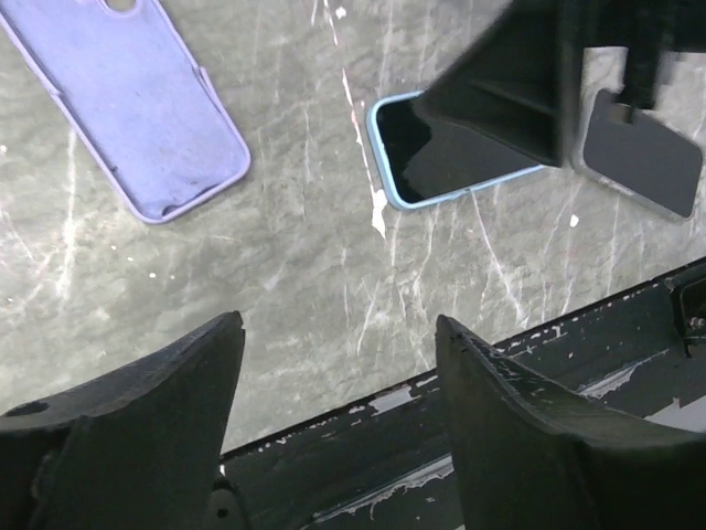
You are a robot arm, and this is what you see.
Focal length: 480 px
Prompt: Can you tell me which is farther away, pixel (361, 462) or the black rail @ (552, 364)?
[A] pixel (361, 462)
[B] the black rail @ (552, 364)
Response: B

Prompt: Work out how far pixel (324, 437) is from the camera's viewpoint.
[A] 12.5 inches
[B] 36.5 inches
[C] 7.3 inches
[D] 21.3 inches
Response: A

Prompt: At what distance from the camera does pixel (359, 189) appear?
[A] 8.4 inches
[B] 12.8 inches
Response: B

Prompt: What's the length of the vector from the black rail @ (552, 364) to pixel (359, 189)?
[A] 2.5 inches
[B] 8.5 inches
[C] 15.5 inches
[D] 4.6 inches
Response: B

